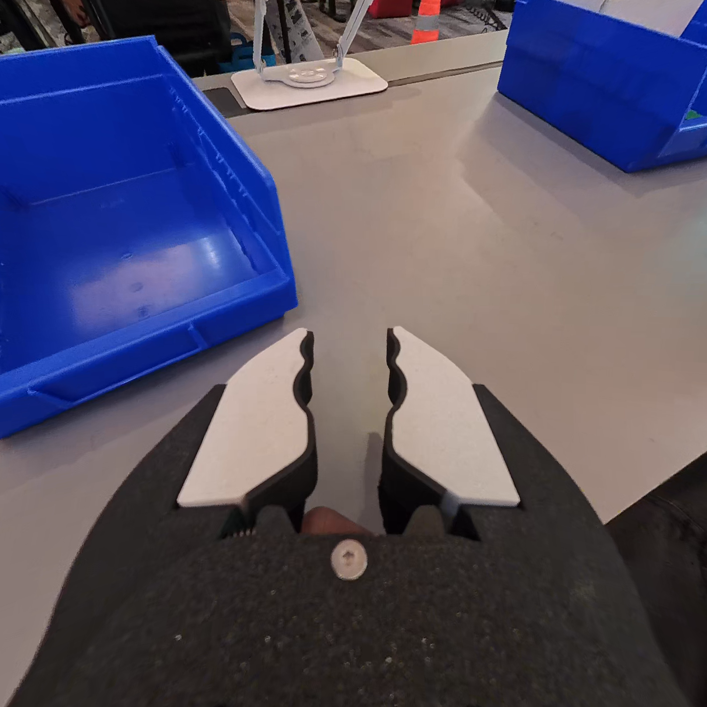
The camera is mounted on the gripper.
Pixel (131, 212) is more remote from the camera than pixel (440, 448) by 0.22 metres.
Of pixel (426, 125) and pixel (623, 319), the one farther from the camera is pixel (426, 125).
The Euclidean distance from pixel (440, 448) to pixel (426, 125) measures 0.47 metres.
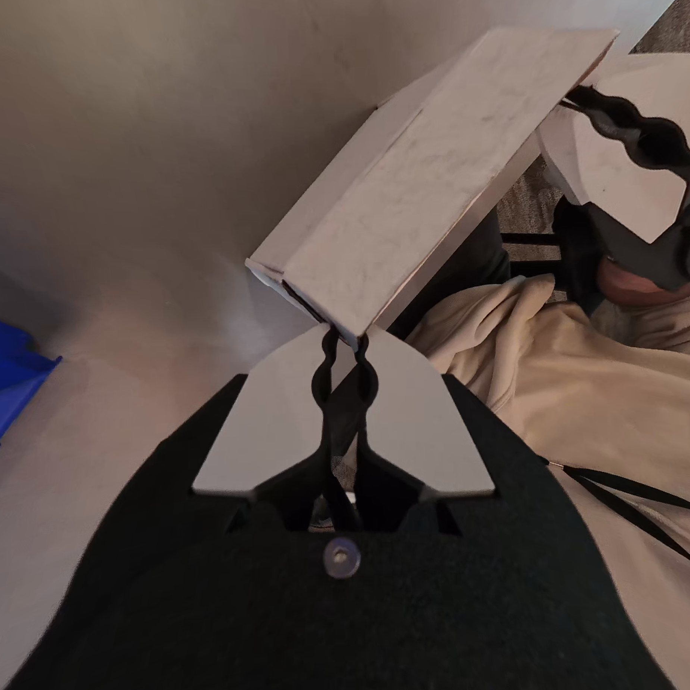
Of pixel (295, 445) and pixel (653, 110), the one farther from the camera is pixel (653, 110).
The Euclidean distance from pixel (653, 110) to pixel (623, 7) measures 0.32 metres.
